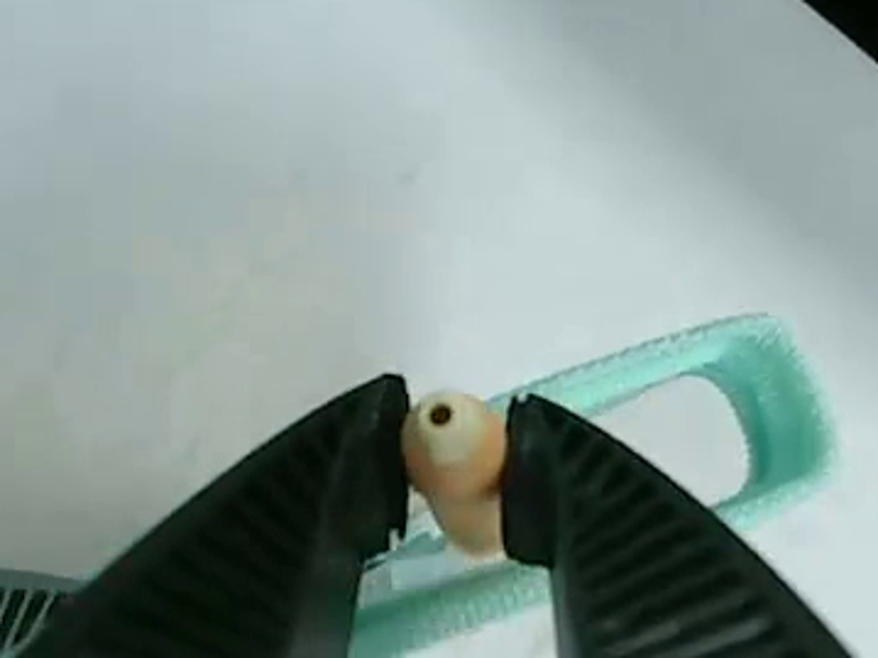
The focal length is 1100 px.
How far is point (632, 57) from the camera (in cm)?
44.2
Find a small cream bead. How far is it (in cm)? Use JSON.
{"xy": [446, 463], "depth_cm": 13.0}
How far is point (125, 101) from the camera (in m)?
0.397
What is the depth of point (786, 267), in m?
0.413
